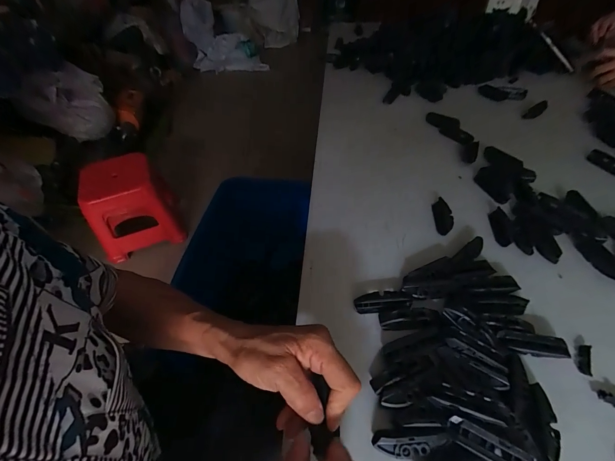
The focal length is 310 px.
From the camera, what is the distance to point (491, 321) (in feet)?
1.168

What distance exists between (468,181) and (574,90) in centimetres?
49.3

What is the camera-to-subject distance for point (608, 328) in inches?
14.23

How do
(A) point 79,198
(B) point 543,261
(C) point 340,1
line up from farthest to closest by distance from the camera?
(C) point 340,1, (A) point 79,198, (B) point 543,261

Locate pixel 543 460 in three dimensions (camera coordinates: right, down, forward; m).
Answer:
(0.207, 0.203, 0.271)

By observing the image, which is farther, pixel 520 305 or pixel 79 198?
pixel 79 198

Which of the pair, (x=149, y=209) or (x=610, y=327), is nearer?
(x=610, y=327)

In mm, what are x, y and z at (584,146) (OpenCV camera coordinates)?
(523, -158, 582)

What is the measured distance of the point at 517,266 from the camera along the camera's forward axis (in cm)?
42.1

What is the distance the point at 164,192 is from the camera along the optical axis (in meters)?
1.305

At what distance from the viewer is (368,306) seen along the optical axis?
0.381m

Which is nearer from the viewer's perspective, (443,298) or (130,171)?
(443,298)

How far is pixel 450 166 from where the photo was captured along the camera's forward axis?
22.03 inches

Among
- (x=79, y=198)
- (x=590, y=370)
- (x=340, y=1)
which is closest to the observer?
(x=590, y=370)

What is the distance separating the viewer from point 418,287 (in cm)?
39.0

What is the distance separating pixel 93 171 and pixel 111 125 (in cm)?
49.2

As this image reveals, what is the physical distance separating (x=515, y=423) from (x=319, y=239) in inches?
11.58

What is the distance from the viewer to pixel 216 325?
0.281 metres

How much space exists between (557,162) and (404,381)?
19.71 inches

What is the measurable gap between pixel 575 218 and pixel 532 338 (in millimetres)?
239

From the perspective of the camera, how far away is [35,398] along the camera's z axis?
18.7 cm

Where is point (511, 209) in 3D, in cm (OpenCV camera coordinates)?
(32.2, -3.3, 48.5)

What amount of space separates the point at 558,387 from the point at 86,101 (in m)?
1.769
